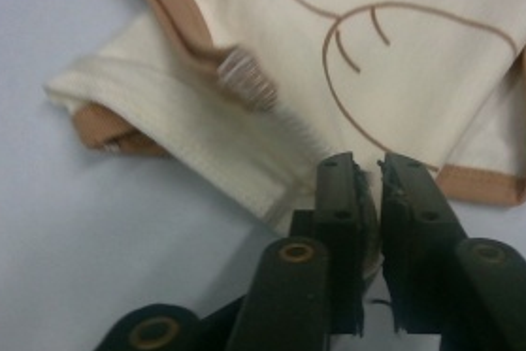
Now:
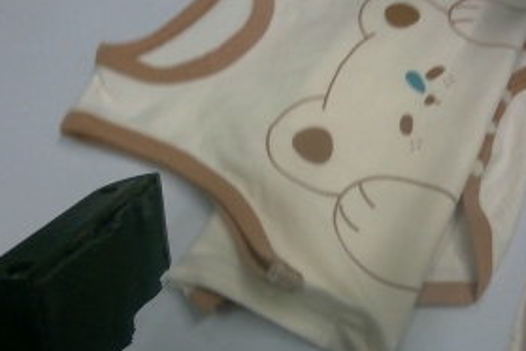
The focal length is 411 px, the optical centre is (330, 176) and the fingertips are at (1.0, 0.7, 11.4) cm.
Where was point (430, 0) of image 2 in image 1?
out of view
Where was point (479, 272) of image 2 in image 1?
out of view
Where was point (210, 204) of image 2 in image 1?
out of view
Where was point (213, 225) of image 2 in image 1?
[138, 24]
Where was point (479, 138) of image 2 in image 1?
out of view
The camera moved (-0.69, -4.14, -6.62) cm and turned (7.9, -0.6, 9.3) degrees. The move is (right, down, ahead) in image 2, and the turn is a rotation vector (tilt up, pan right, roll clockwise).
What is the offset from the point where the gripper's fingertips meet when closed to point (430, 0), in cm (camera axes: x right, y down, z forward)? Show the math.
In image 1: out of view, so can't triangulate
Depth ≈ 27.5 cm
Right of the camera = (x - centre x) * depth / focal length = (430 - 330) * 27.5 / 411 = 6.7 cm
Down from the camera = (y - centre y) * depth / focal length = (0 - 176) * 27.5 / 411 = -11.8 cm
From the fingertips = (right, down, depth) - fingertips = (6.7, -11.8, 27.5) - (1.0, 0.7, 11.4) = (5.7, -12.5, 16.1) cm
Between the fingers? no
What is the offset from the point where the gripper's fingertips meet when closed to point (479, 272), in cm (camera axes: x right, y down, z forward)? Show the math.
In image 1: out of view, so can't triangulate
Depth ≈ 18.5 cm
Right of the camera = (x - centre x) * depth / focal length = (479 - 330) * 18.5 / 411 = 6.7 cm
Down from the camera = (y - centre y) * depth / focal length = (272 - 176) * 18.5 / 411 = 4.3 cm
From the fingertips = (right, down, depth) - fingertips = (6.7, 4.3, 18.5) - (1.0, 0.7, 11.4) = (5.7, 3.6, 7.1) cm
Between the fingers? no
